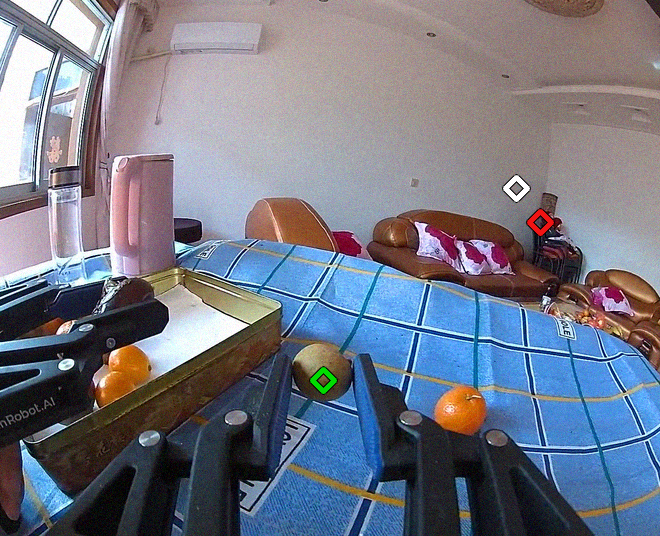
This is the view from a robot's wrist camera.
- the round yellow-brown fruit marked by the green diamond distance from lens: 4.4 inches
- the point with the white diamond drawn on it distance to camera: 128.5 inches
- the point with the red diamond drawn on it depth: 126.7 inches
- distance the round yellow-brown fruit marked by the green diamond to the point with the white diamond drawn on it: 166.4 inches
